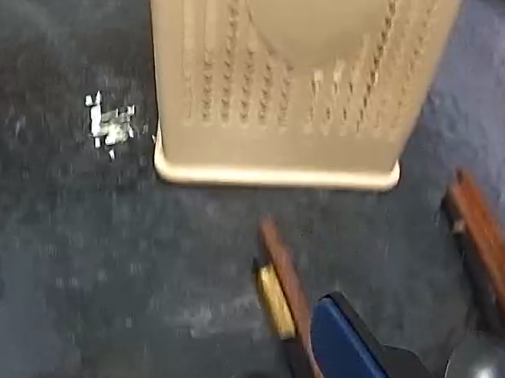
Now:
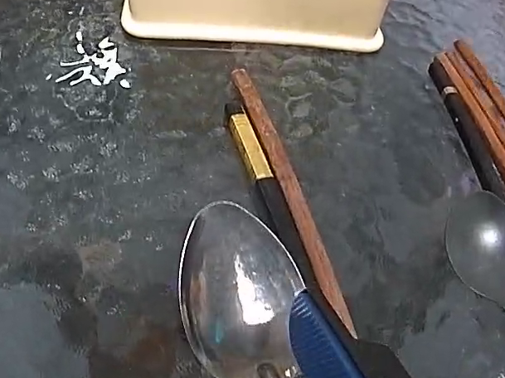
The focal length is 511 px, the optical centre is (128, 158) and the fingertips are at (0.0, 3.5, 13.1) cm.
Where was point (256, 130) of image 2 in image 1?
[281, 283]
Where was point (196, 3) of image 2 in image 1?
[226, 151]
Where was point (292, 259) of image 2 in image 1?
out of view
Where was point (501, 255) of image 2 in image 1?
out of view
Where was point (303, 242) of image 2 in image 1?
out of view
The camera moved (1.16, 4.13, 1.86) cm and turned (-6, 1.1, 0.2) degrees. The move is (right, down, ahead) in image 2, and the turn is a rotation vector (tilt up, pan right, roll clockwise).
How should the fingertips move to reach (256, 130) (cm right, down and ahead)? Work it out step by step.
In image 1: (281, 283)
Lens distortion: too large to triangulate
Depth by eye ≈ 19.1 cm
Right of the camera = (x − centre x) × depth ÷ focal length = (256 − 128) × 19.1 ÷ 511 = 4.8 cm
Down from the camera = (y − centre y) × depth ÷ focal length = (130 − 158) × 19.1 ÷ 511 = -1.0 cm
Offset = (right, down, depth) − fingertips = (4.8, -1.0, 19.1) − (0.0, 3.5, 13.1) = (4.8, -4.5, 6.0) cm
If I closed now, would that point be between the fingertips? no
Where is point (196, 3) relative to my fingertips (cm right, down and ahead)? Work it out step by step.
In image 1: (226, 151)
Lens distortion: small
With the camera's turn undone = (226, 151) rotated by (6, -1.1, -0.2) degrees = (216, 97)
Parallax in y = 97 − 3 = 94 px
Pixels from centre = 97 − 158 = -61 px
Depth = (focal length × move down − pixels from centre × move ahead) ÷ parallax = (511 × 4.13 − (-61) × 1.86) ÷ 94 = (2110.43 − (-113.46)) ÷ 94 = 2223.89 ÷ 94 = 23.7 cm
Right of the camera ≈ 3.3 cm
Down from the camera ≈ -7.5 cm
Offset = (right, down, depth) − fingertips = (3.3, -7.5, 23.7) − (0.0, 3.5, 13.1) = (3.3, -11.0, 10.6) cm
If I closed now, would that point be between the fingertips? no
